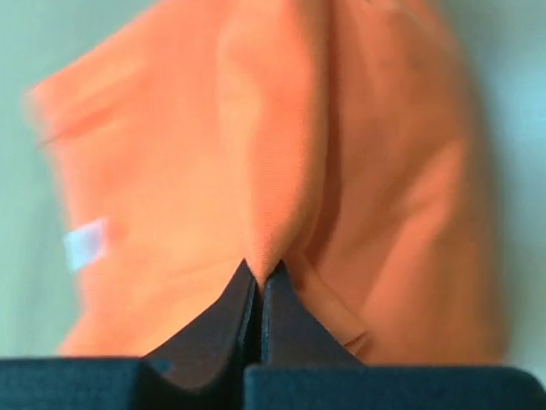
Query: Please tell me the depth of pixel (5,189) as seen from the camera. A rough figure will do.
Result: About 461 millimetres
Query: How far back from the lens is pixel (505,216)? A rough figure will do.
Result: About 201 millimetres
Query: Guess how far pixel (29,193) is from the lens. A rough figure will do.
Result: About 434 millimetres
Query: For this image, determine the depth of pixel (0,263). A rough figure will do.
Result: About 457 millimetres
Query: Give the 3D distance separating pixel (29,193) and pixel (0,263). A rough figure will do.
Result: About 75 millimetres
Query: Tell me the distance between the camera and pixel (102,182). A rough figure will do.
Result: About 358 millimetres
Query: Which is farther from the spot the photo was taken from, pixel (96,156) or pixel (490,115)?
Result: Pixel (96,156)
